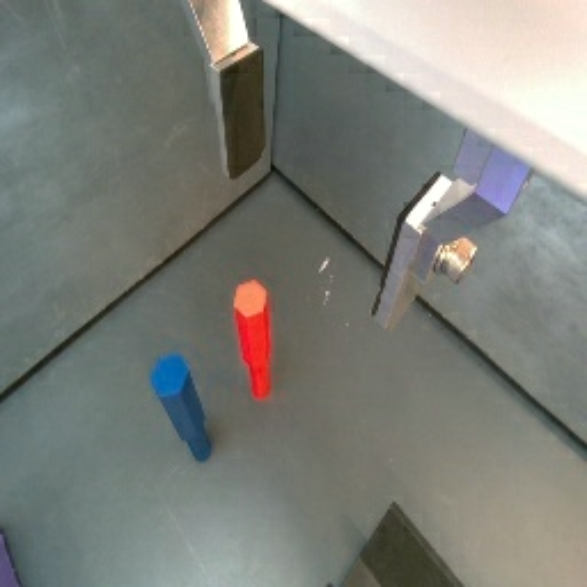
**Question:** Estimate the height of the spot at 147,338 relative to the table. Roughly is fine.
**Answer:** 0.00 metres

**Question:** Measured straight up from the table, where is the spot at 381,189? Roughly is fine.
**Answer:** 0.05 metres

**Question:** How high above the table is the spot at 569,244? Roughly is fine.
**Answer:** 0.08 metres

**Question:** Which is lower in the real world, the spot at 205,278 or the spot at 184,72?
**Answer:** The spot at 205,278

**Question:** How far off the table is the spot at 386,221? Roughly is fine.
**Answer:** 0.03 metres

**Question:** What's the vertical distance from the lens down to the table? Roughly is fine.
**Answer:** 0.29 metres

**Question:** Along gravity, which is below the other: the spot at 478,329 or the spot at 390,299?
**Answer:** The spot at 478,329

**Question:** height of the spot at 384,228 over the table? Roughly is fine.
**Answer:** 0.03 metres

